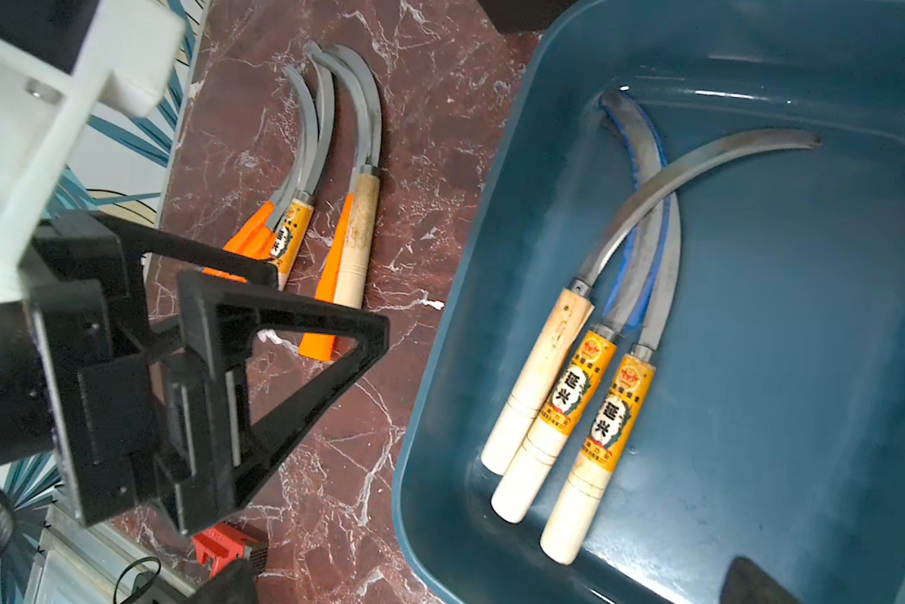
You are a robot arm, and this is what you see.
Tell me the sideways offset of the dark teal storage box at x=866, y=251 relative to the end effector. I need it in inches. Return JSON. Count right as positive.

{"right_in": 8.4}

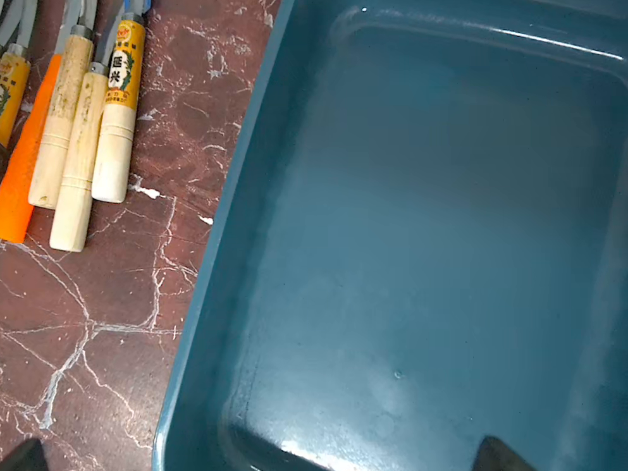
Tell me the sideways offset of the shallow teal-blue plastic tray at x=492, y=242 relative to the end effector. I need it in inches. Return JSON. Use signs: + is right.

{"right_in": 5.9}

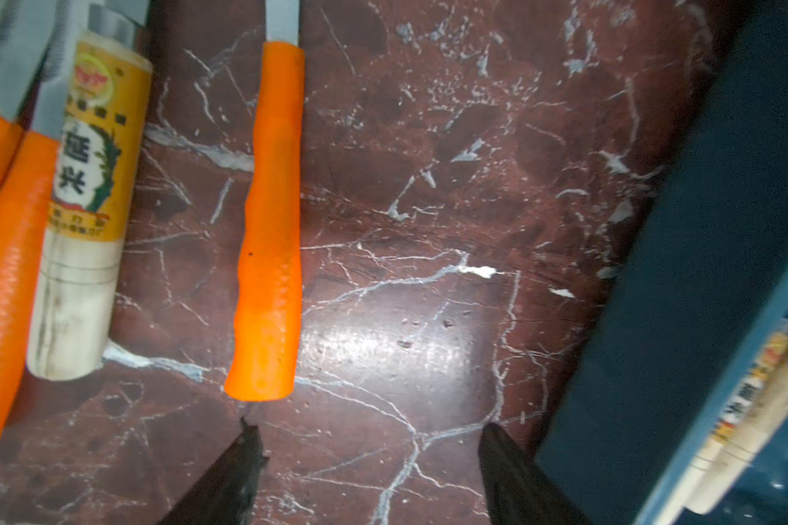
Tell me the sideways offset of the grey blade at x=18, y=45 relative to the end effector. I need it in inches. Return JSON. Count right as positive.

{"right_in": -5.0}

